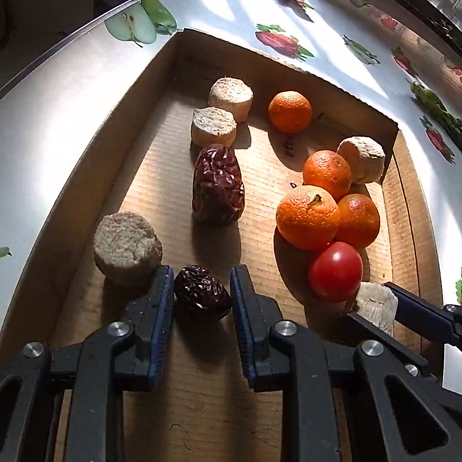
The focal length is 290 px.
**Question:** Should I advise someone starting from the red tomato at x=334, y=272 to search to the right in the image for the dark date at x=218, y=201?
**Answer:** No.

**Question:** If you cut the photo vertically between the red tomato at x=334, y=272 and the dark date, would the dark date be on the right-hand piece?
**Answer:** No.

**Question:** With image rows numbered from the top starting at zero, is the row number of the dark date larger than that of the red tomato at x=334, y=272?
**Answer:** No.

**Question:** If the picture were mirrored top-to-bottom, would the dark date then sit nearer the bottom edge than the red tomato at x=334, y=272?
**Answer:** Yes.

